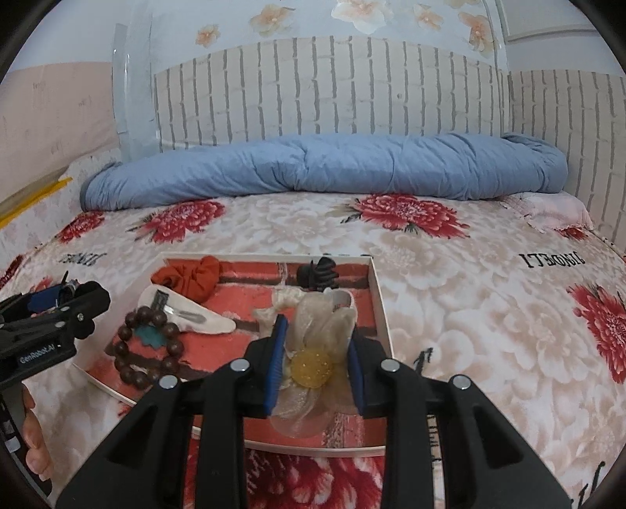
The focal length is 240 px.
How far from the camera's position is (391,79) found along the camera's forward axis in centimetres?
80.2

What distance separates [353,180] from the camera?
24.54 inches

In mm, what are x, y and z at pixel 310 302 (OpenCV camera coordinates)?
(-1, 21, 108)

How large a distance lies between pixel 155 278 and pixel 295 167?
0.490 metres

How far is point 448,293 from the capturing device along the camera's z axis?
0.922ft

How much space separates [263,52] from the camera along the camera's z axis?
757 millimetres

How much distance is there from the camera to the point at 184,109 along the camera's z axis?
0.887 meters

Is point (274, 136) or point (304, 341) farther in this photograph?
point (274, 136)

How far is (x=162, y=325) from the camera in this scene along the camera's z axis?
0.213 metres

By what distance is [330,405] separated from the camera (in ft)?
0.320

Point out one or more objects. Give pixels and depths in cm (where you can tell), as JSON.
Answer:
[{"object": "rolled blue quilt", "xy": [313, 165], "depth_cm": 62.8}, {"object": "brown bead bracelet", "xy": [148, 348]}, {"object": "floral cover", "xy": [469, 282], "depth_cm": 29.0}, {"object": "brick-pattern headboard wall", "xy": [313, 86], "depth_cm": 84.7}, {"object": "rust scrunchie", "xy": [187, 280], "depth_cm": 27.8}, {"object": "white barrette", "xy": [187, 311], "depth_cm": 24.0}]

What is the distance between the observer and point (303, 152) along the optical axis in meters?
0.657

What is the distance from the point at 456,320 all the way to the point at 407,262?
12.6cm

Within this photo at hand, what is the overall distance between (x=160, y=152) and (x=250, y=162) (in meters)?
0.772

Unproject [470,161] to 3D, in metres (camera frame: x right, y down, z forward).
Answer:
(0.473, -0.288, 0.575)

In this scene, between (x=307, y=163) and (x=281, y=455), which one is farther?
(x=307, y=163)

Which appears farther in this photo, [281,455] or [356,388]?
[281,455]

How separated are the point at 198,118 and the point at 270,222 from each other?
0.856 meters
